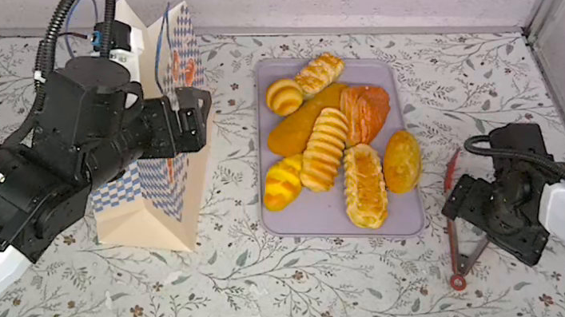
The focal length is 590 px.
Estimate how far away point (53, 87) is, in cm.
48.7
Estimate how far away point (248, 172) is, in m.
1.026
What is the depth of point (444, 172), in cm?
102.3
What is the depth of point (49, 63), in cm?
49.0
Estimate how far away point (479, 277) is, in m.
0.905
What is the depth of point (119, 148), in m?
0.560
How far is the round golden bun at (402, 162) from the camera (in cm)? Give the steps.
Physical size ≈ 11.2 cm
Endpoints: (402, 130), (402, 194)
Apparent size = 194 - 130 = 64 px
Distance = focal length * physical size / apparent size = 590 * 11.2 / 64 = 103.2 cm
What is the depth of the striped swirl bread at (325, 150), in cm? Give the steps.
Physical size ≈ 14.6 cm
Endpoints: (313, 192), (337, 109)
Apparent size = sqrt((337 - 313)^2 + (192 - 109)^2) = 86 px
Distance = focal length * physical size / apparent size = 590 * 14.6 / 86 = 100.2 cm
